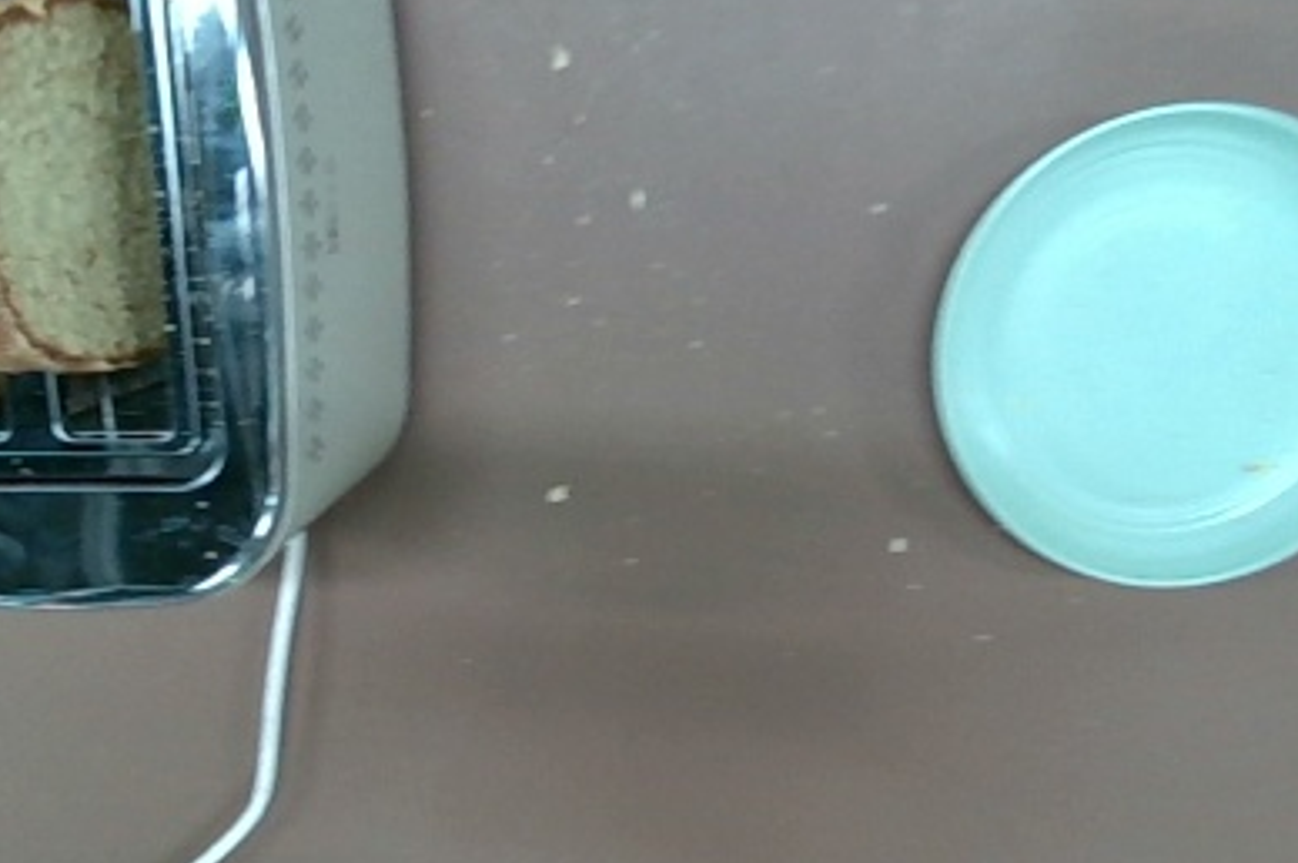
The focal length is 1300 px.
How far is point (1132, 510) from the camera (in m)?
0.553
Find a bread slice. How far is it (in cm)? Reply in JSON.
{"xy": [25, 81], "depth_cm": 34.3}
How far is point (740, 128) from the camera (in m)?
0.534
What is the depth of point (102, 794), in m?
0.618
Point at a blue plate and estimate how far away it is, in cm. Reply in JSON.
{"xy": [1185, 322], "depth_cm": 53.7}
